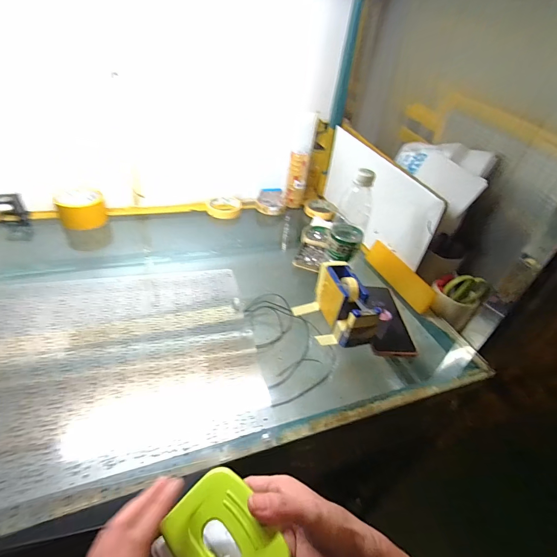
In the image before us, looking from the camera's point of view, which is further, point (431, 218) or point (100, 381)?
point (431, 218)

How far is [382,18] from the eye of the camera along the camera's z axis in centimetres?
86.2

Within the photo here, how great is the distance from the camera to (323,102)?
83.3 centimetres

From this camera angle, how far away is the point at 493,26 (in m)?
0.60

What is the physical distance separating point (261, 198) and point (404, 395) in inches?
23.76

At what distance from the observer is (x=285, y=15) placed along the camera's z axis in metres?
0.77

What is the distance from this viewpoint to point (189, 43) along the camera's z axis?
81.1cm

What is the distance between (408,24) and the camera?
0.79 m

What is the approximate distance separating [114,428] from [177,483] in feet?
0.54

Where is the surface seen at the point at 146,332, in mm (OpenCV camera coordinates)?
(-203, 83, 494)

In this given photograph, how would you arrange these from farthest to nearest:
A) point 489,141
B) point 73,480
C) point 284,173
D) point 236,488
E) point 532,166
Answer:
1. point 284,173
2. point 489,141
3. point 532,166
4. point 73,480
5. point 236,488

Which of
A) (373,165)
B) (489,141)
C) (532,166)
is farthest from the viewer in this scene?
(373,165)

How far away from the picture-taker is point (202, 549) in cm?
24.9

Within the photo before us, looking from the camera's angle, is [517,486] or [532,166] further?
[517,486]

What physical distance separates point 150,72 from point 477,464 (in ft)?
4.06

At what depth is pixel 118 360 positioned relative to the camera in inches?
17.54

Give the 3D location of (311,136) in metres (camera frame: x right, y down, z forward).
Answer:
(0.090, -0.388, 0.871)

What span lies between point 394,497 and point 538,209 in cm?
82.6

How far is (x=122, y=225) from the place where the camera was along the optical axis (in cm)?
79.8

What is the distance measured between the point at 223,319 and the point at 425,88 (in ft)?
2.38

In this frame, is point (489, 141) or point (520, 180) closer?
point (520, 180)

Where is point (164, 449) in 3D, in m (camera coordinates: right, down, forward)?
(-0.129, 0.194, 0.363)

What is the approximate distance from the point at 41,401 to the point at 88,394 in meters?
0.05
